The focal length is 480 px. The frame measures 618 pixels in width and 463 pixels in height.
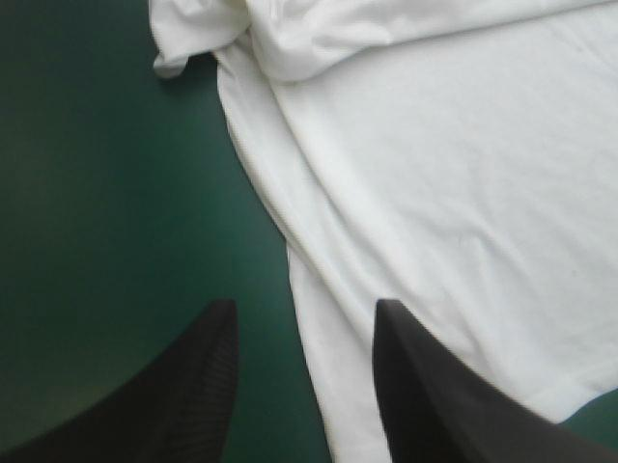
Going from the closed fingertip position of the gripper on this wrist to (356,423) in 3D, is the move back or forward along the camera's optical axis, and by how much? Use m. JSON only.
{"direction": "forward", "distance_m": 0.199}

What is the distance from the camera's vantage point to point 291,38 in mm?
434

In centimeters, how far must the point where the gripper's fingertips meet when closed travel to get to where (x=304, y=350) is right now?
22.3

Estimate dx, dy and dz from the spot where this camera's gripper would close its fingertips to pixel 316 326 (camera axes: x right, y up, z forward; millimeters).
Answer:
(6, -51, 212)

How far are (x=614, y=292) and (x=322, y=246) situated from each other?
221 mm

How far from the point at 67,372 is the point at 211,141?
20.5 centimetres

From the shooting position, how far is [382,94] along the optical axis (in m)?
0.415

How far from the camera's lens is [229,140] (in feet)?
1.320

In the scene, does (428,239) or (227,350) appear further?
(428,239)

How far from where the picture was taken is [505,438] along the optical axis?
0.064 metres

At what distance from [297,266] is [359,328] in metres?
0.063

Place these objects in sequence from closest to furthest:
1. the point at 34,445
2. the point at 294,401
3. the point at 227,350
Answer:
the point at 34,445 → the point at 227,350 → the point at 294,401

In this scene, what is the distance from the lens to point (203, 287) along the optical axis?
36.1 centimetres

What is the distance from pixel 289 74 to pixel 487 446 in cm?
39.1

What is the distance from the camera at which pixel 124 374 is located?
1.125ft

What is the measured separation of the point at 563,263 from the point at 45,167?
41.6cm

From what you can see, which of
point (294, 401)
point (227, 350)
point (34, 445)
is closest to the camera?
point (34, 445)

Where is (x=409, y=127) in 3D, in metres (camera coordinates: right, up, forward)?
(0.088, 0.068, 0.403)

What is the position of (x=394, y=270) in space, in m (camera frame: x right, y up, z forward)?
(0.068, -0.048, 0.363)

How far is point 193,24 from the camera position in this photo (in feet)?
1.411

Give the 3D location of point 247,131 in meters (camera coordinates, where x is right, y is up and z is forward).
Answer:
(-0.048, 0.064, 0.399)

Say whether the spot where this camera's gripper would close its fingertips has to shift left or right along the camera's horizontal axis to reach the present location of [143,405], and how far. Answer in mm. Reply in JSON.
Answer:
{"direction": "left", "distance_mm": 26}

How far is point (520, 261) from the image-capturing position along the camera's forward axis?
1.206ft

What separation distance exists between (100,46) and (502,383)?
43.1cm

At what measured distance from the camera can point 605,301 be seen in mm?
360

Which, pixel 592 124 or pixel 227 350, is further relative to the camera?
pixel 592 124

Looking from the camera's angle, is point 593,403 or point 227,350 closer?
point 227,350
